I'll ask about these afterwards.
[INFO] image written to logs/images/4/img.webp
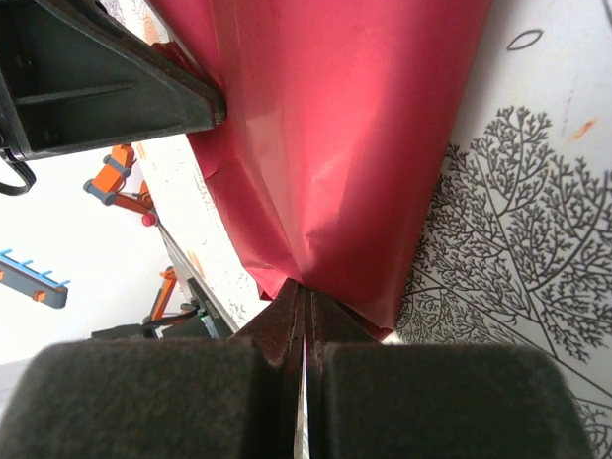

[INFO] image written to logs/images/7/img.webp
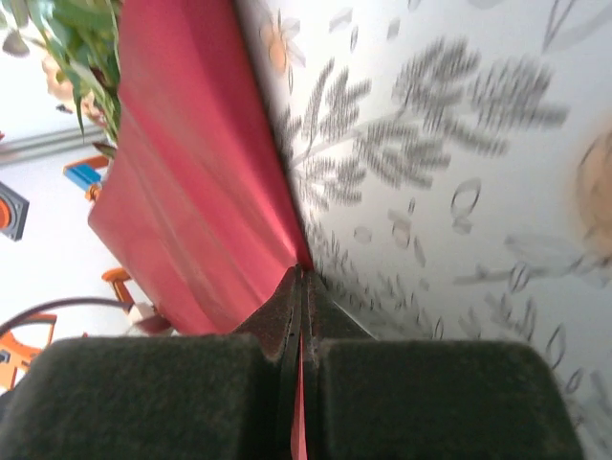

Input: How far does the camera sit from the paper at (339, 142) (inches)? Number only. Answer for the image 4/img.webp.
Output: 3.4
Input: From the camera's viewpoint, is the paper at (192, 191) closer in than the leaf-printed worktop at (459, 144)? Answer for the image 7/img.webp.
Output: No
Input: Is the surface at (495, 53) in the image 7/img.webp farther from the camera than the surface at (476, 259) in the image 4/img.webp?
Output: No
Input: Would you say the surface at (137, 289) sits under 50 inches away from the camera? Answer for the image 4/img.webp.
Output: Yes
